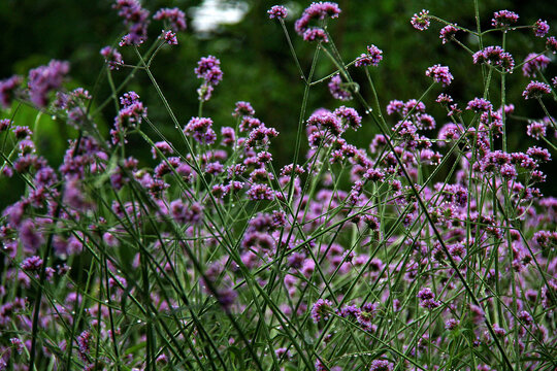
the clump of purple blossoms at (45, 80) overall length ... 4 centimeters
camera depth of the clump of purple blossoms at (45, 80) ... 70 centimeters
